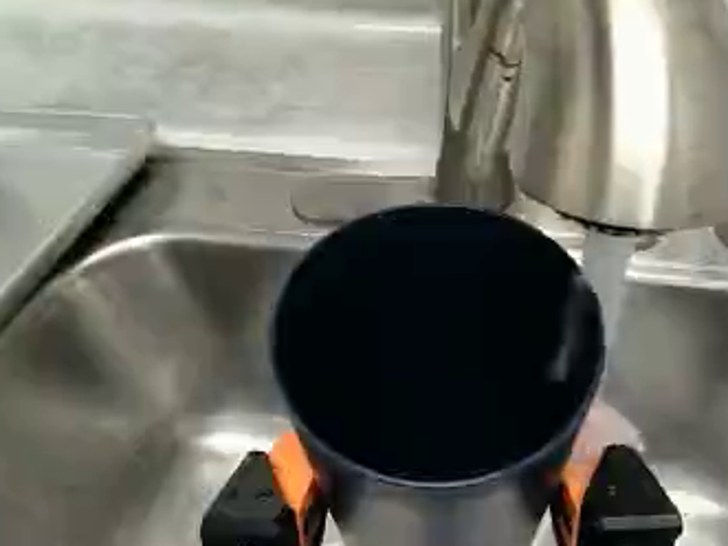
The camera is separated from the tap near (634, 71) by 100 mm.
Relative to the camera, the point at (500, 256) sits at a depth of 148 mm.
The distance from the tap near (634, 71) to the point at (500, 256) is 61 mm.
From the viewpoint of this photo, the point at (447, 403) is 181 mm away.
